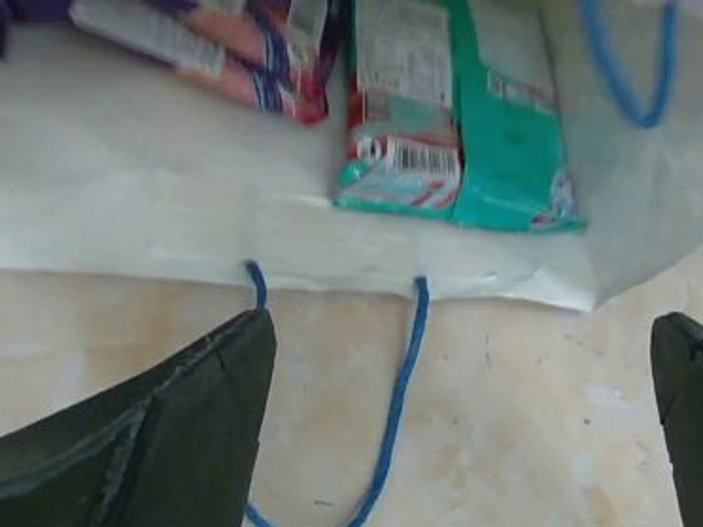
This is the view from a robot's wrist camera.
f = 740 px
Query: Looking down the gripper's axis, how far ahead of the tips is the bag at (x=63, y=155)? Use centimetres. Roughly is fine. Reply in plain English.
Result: Along the gripper's pointing direction, the bag at (x=63, y=155) lies ahead of the fingertips by 13cm.
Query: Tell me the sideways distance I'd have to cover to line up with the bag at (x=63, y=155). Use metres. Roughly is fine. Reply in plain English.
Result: Laterally, the bag at (x=63, y=155) lies away from the gripper tips by 0.16m left.
